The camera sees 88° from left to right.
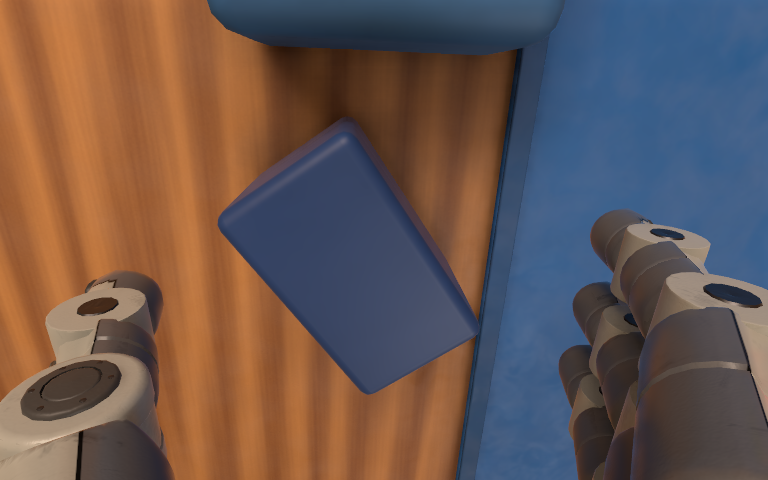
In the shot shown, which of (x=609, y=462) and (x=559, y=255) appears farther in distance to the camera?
(x=559, y=255)

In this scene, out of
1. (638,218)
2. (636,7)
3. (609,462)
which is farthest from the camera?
(636,7)

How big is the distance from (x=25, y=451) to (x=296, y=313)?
16.0cm

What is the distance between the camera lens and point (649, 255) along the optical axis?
10.9cm

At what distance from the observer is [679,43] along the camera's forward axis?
11.36 inches

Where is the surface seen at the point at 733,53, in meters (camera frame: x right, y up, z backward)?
(0.256, 0.136, -0.294)

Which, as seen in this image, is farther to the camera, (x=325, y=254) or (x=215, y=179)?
(x=215, y=179)

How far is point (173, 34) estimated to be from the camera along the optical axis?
0.27 metres

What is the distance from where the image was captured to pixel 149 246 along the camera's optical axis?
326 millimetres

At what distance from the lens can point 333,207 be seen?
0.21 m

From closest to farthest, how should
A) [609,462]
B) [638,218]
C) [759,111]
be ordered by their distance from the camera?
[609,462] → [638,218] → [759,111]

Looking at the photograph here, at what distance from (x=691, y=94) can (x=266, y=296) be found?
1.224 ft

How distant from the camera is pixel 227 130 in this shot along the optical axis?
29.8 cm

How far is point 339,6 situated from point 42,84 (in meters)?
0.23

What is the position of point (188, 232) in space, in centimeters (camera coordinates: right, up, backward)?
(-15.8, 0.6, -32.4)

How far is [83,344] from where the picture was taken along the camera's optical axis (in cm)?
11.0

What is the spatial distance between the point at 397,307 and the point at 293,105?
0.550 ft

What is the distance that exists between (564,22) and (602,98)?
62 mm

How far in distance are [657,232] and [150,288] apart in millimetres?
170

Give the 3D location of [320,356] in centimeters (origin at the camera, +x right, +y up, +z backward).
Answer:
(-6.0, -10.9, -37.7)

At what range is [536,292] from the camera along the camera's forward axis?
1.171 feet

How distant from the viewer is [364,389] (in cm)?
25.7

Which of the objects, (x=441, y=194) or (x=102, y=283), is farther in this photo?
(x=441, y=194)
